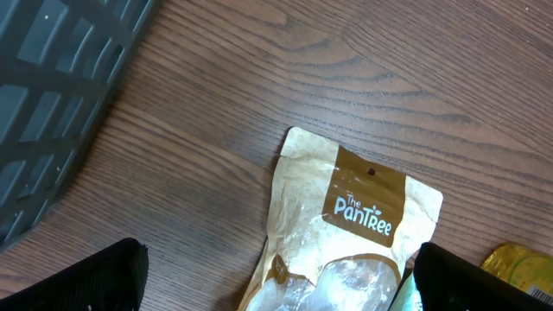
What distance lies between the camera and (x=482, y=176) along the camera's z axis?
25.7 centimetres

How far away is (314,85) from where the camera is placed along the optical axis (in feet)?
0.771

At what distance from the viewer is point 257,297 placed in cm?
21.4

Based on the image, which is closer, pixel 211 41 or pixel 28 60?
pixel 28 60

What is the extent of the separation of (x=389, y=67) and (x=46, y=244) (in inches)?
12.61

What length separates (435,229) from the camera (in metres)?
0.257

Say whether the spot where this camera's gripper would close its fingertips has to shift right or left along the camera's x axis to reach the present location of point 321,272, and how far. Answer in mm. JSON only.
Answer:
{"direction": "right", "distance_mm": 35}

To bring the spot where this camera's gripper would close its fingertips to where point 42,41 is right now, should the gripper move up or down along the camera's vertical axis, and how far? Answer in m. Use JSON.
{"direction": "up", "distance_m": 0.084}

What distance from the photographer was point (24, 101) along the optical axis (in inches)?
5.13

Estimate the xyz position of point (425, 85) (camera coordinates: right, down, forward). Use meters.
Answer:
(0.130, -0.062, 0.244)

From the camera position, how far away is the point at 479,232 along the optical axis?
262 millimetres

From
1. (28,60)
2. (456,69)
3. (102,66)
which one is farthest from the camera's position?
(456,69)

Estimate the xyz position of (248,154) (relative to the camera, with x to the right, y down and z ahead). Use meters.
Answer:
(-0.024, -0.002, 0.235)

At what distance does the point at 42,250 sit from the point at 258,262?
176 mm

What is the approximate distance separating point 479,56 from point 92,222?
361 mm

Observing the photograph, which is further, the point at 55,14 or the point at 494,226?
the point at 494,226

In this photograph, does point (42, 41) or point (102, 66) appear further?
point (102, 66)

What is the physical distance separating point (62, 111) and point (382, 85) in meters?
0.232

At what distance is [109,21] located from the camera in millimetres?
162

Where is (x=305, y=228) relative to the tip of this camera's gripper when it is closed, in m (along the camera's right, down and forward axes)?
(0.022, 0.020, 0.113)

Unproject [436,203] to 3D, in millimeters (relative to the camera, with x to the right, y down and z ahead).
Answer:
(145, 43, 252)

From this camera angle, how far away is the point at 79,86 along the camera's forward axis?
0.545 ft

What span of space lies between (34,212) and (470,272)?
9.84 inches

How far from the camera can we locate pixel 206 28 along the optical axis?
0.223 meters

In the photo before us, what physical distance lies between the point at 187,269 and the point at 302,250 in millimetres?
104

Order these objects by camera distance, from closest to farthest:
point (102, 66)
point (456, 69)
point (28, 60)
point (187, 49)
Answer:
point (28, 60) < point (102, 66) < point (187, 49) < point (456, 69)

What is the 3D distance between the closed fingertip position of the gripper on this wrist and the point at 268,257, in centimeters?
13.0
